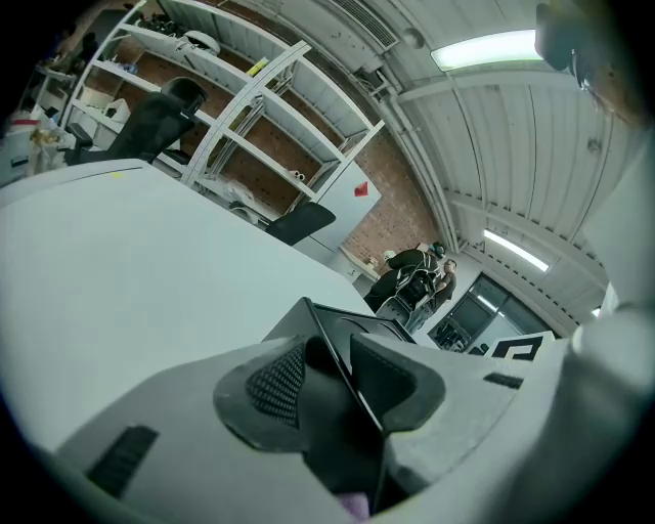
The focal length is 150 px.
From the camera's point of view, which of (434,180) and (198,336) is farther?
(434,180)

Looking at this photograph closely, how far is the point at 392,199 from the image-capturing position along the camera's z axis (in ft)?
7.89

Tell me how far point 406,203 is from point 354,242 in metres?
1.22

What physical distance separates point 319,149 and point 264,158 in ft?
2.06

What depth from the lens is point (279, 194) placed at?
5.849 feet

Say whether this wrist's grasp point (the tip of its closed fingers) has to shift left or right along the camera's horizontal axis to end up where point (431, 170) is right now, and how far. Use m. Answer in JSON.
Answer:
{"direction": "right", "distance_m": 1.517}

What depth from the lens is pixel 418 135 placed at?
183.7 centimetres

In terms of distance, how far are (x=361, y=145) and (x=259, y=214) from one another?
1.08 m

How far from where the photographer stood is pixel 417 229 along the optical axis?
297.7 cm

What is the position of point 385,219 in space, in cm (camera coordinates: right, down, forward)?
(98.2, -70.5, 256.9)

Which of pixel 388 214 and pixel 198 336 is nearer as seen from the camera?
pixel 198 336

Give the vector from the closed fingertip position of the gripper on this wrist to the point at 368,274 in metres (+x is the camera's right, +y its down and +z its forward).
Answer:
(0.565, 0.161, 2.065)

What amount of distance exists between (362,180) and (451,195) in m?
2.17

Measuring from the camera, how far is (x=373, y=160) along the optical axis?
77.16 inches

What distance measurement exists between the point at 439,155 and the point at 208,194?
328.2 cm

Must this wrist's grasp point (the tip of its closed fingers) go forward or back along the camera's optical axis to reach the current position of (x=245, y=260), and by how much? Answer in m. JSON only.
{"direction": "forward", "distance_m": 0.161}

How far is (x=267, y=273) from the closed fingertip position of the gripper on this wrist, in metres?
0.23

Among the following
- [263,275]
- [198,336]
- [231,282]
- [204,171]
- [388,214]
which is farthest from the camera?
[388,214]

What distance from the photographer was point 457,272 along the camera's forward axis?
3335mm

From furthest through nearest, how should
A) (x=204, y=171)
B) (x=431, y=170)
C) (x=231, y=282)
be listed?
(x=431, y=170) → (x=204, y=171) → (x=231, y=282)

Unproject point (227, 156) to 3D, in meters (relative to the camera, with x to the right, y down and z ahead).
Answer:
(-1.088, -1.119, 1.307)

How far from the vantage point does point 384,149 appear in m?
1.93

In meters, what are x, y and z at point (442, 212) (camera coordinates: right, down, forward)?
(2.225, -0.933, 2.571)

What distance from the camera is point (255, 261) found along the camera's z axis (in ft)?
0.96

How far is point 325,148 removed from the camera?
1.26 meters

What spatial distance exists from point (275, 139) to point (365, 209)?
1303 millimetres

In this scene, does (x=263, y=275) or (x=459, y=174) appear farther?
(x=459, y=174)
